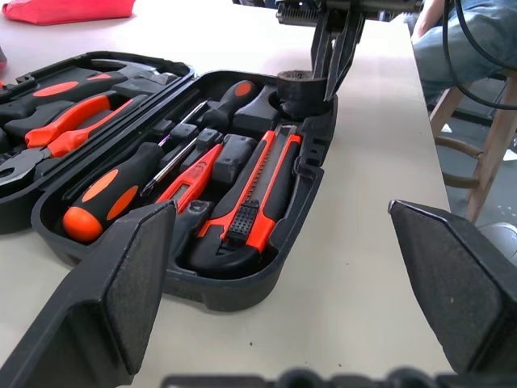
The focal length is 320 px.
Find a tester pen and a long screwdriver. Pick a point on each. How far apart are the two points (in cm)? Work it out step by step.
Tester pen: pixel (189, 174), depth ~ 20.7 cm
Long screwdriver: pixel (109, 189), depth ~ 18.6 cm
Difference in the image plane ~ 4.3 cm
Depth difference = 20.7 - 18.6 = 2.1 cm
Distance = sqrt(difference in the image plane**2 + depth difference**2) = sqrt(4.3**2 + 2.1**2) = 4.8 cm
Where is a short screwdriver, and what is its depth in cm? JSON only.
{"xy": [234, 93], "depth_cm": 29.2}
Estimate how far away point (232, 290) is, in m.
0.136
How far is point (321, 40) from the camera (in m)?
0.245
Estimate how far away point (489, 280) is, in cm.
6.1
